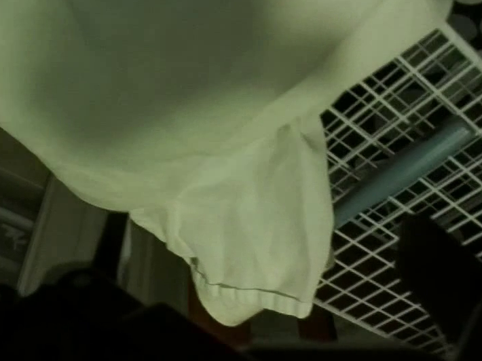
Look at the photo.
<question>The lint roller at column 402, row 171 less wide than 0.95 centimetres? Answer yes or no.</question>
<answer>no</answer>
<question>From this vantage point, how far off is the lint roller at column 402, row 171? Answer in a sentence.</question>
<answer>The distance from the camera to the lint roller at column 402, row 171 is 13.4 inches.</answer>
